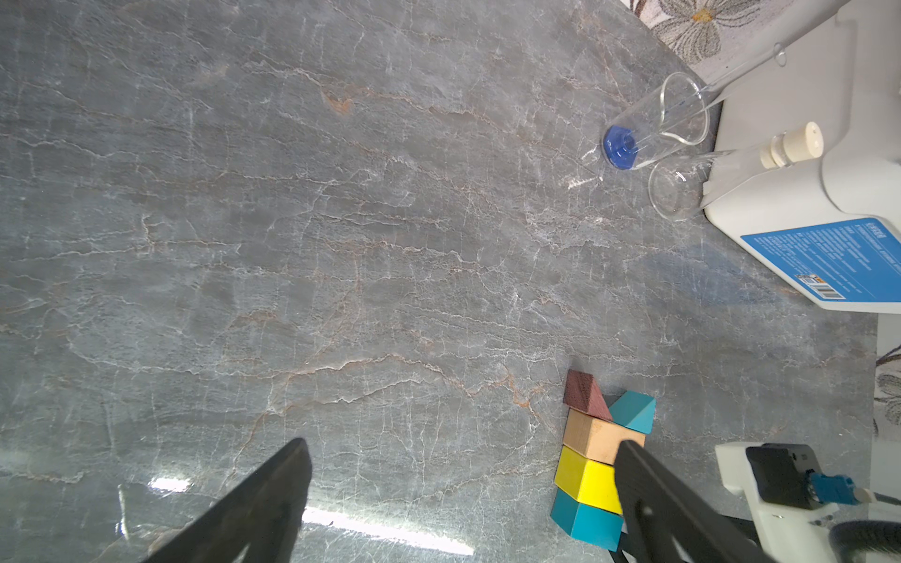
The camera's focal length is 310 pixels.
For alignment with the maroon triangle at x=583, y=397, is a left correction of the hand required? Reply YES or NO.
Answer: NO
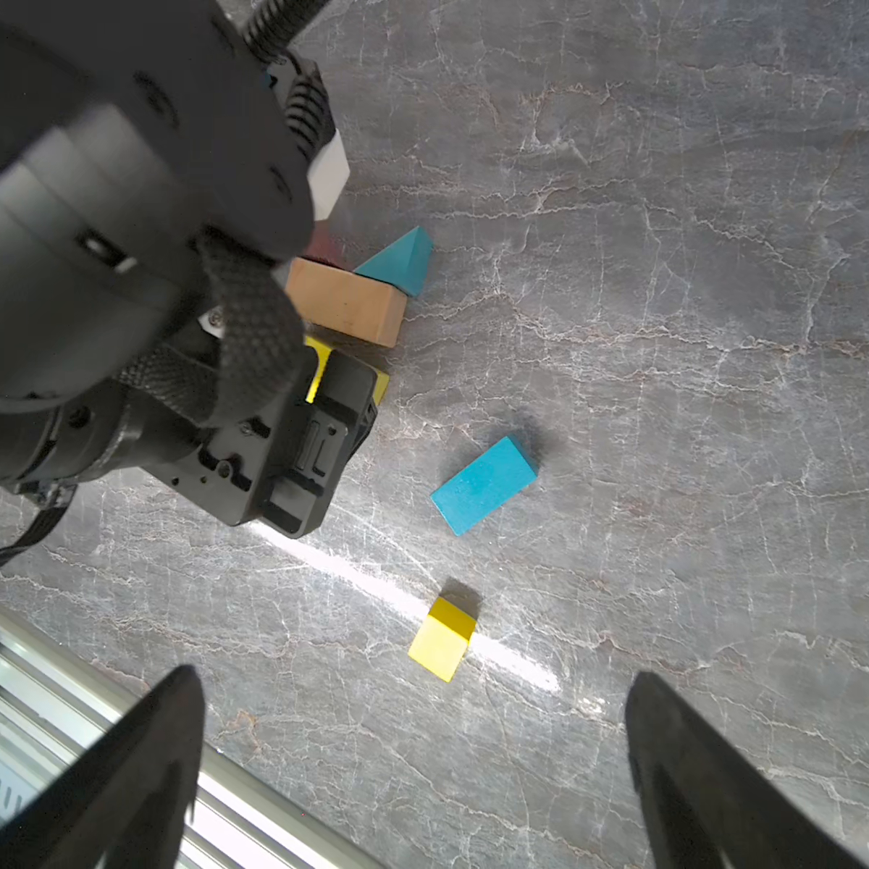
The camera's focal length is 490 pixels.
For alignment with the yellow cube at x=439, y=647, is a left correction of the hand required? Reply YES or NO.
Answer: NO
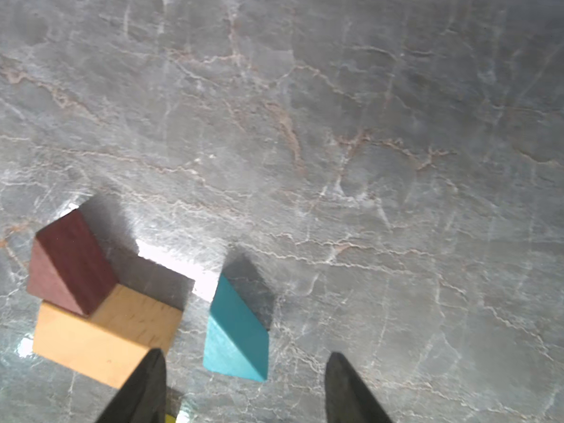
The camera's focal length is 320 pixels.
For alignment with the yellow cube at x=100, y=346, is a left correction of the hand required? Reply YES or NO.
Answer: YES
